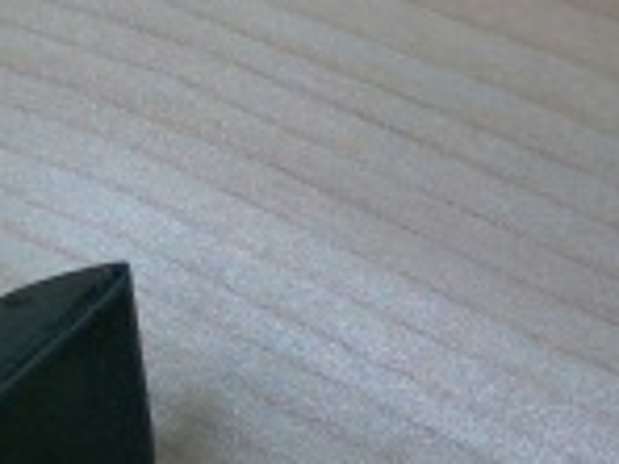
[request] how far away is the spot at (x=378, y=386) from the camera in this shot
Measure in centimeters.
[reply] Around 10.4 centimeters.
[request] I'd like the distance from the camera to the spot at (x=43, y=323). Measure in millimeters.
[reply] Around 78 millimeters.
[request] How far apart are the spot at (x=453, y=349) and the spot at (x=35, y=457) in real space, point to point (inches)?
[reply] Around 1.9 inches.
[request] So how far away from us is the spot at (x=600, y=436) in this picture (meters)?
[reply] Around 0.096 meters.
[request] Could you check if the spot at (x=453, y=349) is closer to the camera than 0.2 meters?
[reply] Yes.
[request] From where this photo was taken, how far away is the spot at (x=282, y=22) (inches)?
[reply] Around 5.1 inches.
